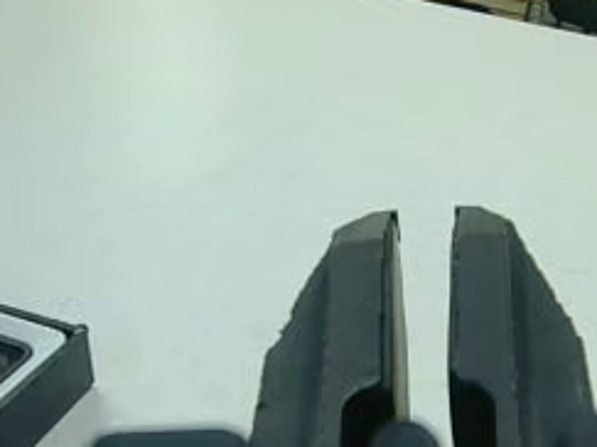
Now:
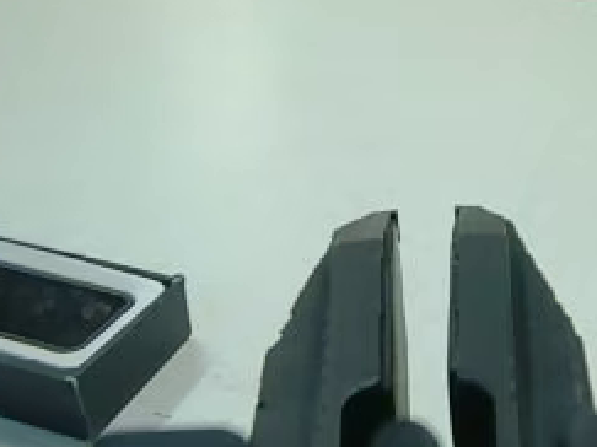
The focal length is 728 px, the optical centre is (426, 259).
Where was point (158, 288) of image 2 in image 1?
[59, 339]
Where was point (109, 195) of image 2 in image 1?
[17, 222]
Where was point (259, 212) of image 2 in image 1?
[175, 248]
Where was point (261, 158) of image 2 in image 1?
[182, 188]
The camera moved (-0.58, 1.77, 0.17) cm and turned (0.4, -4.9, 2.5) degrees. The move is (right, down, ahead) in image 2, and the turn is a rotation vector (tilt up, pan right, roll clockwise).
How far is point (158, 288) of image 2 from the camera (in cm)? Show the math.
Same point in image 1: (59, 339)
Lens distortion: small
Without the rotation = (59, 339) rotated by (-0.4, 4.9, -2.5) degrees = (137, 355)
Parallax in y = 355 - 288 = 67 px
Pixels from centre = 355 - 259 = 96 px
Depth = (focal length * move down - pixels from centre * move ahead) / parallax = (728 * 1.77 - 96 * 0.17) / 67 = (1288.56 - 16.32) / 67 = 1272.24 / 67 = 19.0 cm
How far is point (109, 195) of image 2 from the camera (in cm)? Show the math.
Same point in image 1: (17, 222)
Lens distortion: small
Without the rotation = (17, 222) rotated by (-0.4, 4.9, -2.5) degrees = (94, 244)
Parallax in y = 244 - 195 = 49 px
Pixels from centre = 244 - 259 = -15 px
Depth = (focal length * move down - pixels from centre * move ahead) / parallax = (728 * 1.77 - (-15) * 0.17) / 49 = (1288.56 - (-2.55)) / 49 = 1291.11 / 49 = 26.3 cm
